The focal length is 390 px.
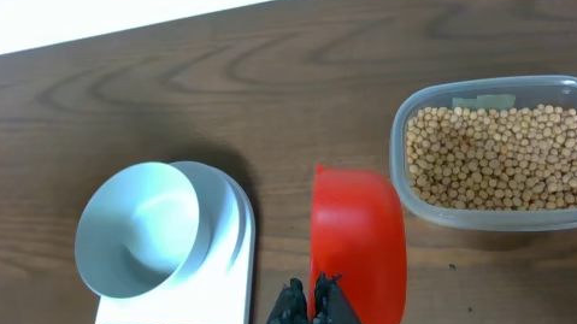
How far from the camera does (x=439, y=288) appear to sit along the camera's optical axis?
1.047 feet

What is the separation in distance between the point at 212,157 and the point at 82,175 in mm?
176

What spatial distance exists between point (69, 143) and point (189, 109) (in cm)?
17.4

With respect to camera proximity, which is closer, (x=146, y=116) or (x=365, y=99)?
(x=365, y=99)

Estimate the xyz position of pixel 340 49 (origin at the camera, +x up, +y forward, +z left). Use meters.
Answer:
(0.129, 0.456, -0.060)

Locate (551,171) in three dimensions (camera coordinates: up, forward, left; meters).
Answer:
(-0.007, 0.287, -0.198)

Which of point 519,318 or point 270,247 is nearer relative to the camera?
point 519,318

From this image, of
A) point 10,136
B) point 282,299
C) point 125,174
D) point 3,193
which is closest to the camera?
point 282,299

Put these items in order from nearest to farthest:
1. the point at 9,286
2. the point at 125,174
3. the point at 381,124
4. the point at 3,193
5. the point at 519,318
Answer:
the point at 519,318 → the point at 125,174 → the point at 381,124 → the point at 9,286 → the point at 3,193

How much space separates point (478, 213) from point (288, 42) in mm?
309

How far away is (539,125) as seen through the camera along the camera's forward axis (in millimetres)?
307

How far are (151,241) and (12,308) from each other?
20.6cm

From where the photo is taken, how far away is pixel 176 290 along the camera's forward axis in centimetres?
35.9

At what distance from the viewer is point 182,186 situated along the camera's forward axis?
1.201 ft

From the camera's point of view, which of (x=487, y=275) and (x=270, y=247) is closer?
(x=487, y=275)

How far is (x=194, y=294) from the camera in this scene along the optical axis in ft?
1.161

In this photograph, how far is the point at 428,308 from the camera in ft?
1.032

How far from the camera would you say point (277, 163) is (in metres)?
0.415

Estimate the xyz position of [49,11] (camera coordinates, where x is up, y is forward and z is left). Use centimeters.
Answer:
(21.1, 56.3, 33.5)

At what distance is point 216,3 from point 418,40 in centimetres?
27.2

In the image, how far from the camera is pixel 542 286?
29.8cm

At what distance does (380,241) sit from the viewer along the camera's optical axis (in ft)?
0.359

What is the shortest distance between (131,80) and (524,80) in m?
0.459
